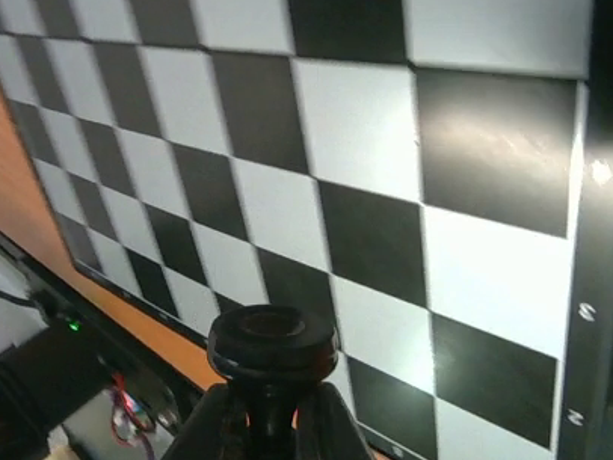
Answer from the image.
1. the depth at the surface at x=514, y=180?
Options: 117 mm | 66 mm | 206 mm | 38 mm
117 mm
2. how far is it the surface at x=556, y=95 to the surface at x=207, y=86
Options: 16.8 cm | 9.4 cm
9.4 cm
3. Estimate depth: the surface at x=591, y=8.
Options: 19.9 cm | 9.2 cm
9.2 cm
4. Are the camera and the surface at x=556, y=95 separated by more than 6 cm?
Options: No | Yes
Yes
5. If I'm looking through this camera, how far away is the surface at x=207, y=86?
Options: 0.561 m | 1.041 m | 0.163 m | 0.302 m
0.163 m
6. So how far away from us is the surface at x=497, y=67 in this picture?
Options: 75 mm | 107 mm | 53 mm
107 mm
